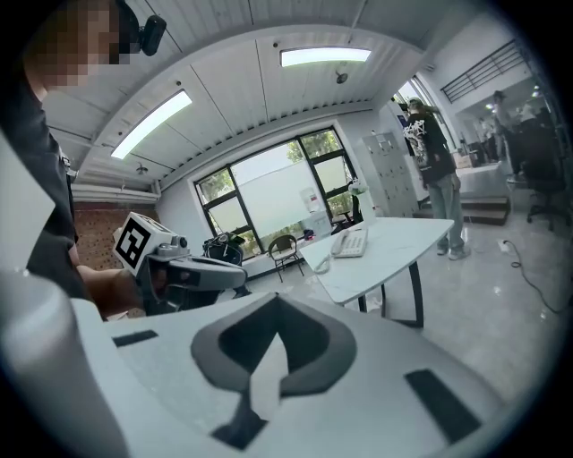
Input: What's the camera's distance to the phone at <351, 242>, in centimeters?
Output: I'd estimate 64.3 cm.
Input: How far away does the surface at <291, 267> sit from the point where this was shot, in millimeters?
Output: Roughly 2628 mm.
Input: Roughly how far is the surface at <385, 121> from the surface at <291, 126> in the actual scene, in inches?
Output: Estimated: 98.5 in.
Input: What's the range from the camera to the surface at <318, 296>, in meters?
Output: Roughly 1.467 m.
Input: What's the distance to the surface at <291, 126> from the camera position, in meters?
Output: Close to 2.441 m.
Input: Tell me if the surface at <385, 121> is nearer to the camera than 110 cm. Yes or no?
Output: no
